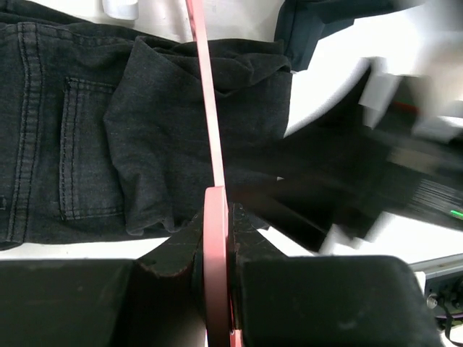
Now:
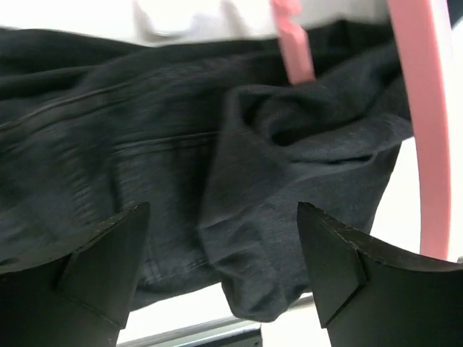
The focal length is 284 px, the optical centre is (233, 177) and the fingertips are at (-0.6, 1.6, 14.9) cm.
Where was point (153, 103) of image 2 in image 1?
[105, 52]
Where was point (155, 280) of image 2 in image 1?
[73, 217]
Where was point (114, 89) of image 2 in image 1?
[77, 36]
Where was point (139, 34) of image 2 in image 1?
[102, 18]
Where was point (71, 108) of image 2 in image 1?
[45, 29]
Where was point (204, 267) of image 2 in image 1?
[122, 216]
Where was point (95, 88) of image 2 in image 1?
[65, 29]
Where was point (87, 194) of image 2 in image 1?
[38, 100]
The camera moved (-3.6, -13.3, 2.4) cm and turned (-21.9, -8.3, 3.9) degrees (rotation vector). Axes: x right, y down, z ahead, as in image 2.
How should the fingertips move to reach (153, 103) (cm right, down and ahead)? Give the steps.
Match in image 1: (105, 52)
Lens distortion: small
Without the rotation = (105, 52) rotated by (21.9, 8.3, -3.9) degrees = (110, -87)
Parallax in y = -87 - 103 = -190 px
Pixels from centre = -87 - 177 = -264 px
Depth = (focal length * move down - pixels from centre * move ahead) / parallax = (284 * (-13.3) - (-264) * 2.4) / (-190) = (-3777.2 - (-633.6)) / (-190) = -3143.6 / (-190) = 16.5 cm
Right of the camera = (x - centre x) * depth / focal length = (153 - 233) * 16.5 / 284 = -4.6 cm
Down from the camera = (y - centre y) * depth / focal length = (103 - 177) * 16.5 / 284 = -4.3 cm
From the fingertips = (right, down, depth) - fingertips = (-4.6, -4.3, 16.5) - (-0.6, 1.6, 14.9) = (-4.0, -5.9, 1.6) cm
Between the fingers? no
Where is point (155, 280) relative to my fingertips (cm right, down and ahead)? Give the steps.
Match in image 1: (73, 217)
Lens distortion: small
Without the rotation = (73, 217) rotated by (21.9, 8.3, -3.9) degrees = (121, 117)
Parallax in y = 117 - 280 = -163 px
Pixels from centre = 117 - 177 = -60 px
Depth = (focal length * move down - pixels from centre * move ahead) / parallax = (284 * (-13.3) - (-60) * 2.4) / (-163) = (-3777.2 - (-144)) / (-163) = -3633.2 / (-163) = 22.3 cm
Right of the camera = (x - centre x) * depth / focal length = (155 - 233) * 22.3 / 284 = -6.1 cm
Down from the camera = (y - centre y) * depth / focal length = (280 - 177) * 22.3 / 284 = 8.1 cm
From the fingertips = (right, down, depth) - fingertips = (-6.1, 8.1, 22.3) - (-0.6, 1.6, 14.9) = (-5.5, 6.5, 7.4) cm
Between the fingers? no
